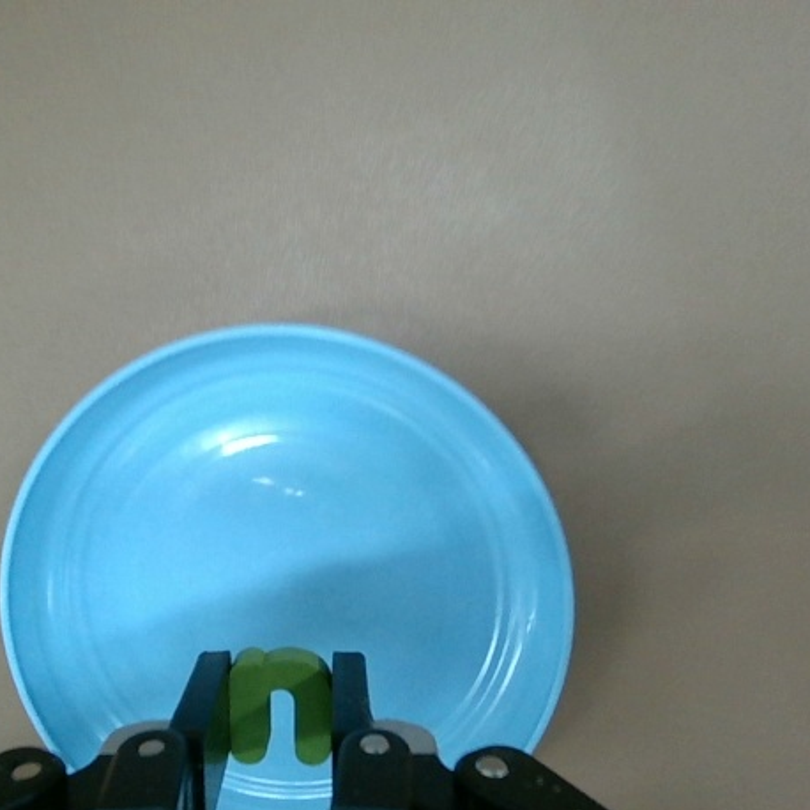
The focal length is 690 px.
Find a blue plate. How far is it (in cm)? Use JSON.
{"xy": [267, 487], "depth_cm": 24.7}
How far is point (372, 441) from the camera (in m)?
0.24
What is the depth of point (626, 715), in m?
0.26
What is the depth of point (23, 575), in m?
0.24
